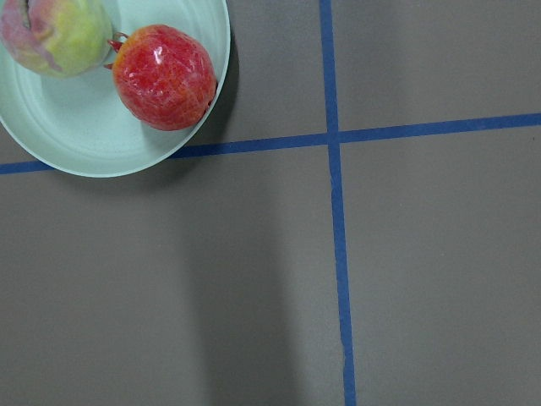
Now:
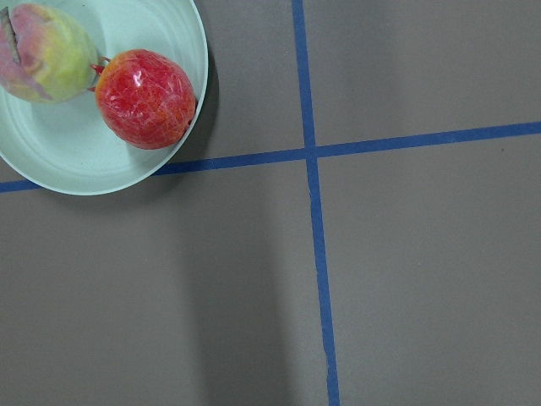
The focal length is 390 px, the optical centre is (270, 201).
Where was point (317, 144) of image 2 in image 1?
[340, 129]
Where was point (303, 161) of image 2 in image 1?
[325, 146]
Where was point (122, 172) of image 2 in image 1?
[137, 155]
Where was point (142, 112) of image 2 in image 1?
[162, 91]
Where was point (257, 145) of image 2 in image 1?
[277, 129]
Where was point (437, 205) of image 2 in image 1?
[462, 196]
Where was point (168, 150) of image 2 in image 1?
[187, 131]
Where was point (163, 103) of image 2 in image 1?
[184, 81]
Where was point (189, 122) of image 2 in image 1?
[209, 103]
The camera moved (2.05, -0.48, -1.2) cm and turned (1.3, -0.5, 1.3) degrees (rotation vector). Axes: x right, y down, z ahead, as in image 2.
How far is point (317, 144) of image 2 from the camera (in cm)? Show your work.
Same point in image 1: (340, 129)
Lens distortion: small
Without the rotation = (340, 129) rotated by (-1.3, 0.5, -1.3) degrees = (342, 136)
Disparity in x = 342 − 317 = 25 px
Pixels from centre = 342 − 270 = 72 px
Depth = (focal length × move right − pixels from centre × move ahead) ÷ disparity = (390 × 2.05 − 72 × (-1.2)) ÷ 25 = (799.5 − (-86.4)) ÷ 25 = 885.9 ÷ 25 = 35.4 cm
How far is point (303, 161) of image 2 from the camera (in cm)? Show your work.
Same point in image 1: (325, 146)
Lens distortion: small
Without the rotation = (325, 146) rotated by (-1.3, 0.5, -1.3) degrees = (327, 154)
Disparity in x = 327 − 303 = 24 px
Pixels from centre = 327 − 270 = 57 px
Depth = (focal length × move right − pixels from centre × move ahead) ÷ disparity = (390 × 2.05 − 57 × (-1.2)) ÷ 24 = (799.5 − (-68.4)) ÷ 24 = 867.9 ÷ 24 = 36.2 cm
